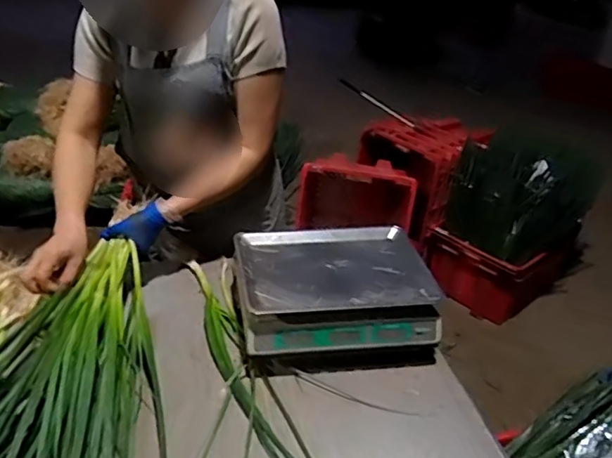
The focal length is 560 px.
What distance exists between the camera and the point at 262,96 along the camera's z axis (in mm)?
1069

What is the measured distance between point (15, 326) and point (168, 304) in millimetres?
260

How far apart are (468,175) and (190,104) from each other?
59.75 inches

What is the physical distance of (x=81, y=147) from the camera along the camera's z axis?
1066mm

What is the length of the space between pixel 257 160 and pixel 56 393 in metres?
0.566

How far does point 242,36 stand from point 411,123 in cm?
156.2

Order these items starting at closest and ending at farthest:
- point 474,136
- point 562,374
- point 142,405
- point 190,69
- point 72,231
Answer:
point 142,405 → point 72,231 → point 190,69 → point 562,374 → point 474,136

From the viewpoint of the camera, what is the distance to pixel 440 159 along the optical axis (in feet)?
7.526

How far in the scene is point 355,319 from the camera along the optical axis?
914 millimetres

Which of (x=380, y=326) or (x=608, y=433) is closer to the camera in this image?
(x=380, y=326)

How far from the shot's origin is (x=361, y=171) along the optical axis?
6.912ft

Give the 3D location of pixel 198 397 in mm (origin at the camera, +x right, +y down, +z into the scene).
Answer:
(-171, 268, 880)

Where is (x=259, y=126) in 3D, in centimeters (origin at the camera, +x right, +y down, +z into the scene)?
(-9.1, -20.2, 109.6)

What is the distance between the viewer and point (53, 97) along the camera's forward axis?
2522 mm

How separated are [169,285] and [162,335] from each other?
14.2 cm

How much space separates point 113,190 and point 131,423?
1.844 meters

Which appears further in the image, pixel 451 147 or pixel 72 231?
pixel 451 147

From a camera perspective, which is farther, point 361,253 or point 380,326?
point 361,253

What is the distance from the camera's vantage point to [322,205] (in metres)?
2.288

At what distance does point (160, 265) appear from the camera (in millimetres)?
1203

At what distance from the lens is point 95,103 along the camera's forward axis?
1.073 meters

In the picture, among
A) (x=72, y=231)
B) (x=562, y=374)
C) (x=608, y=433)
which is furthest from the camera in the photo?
(x=562, y=374)

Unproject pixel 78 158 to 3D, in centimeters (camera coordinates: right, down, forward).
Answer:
(-43.2, -13.4, 105.6)
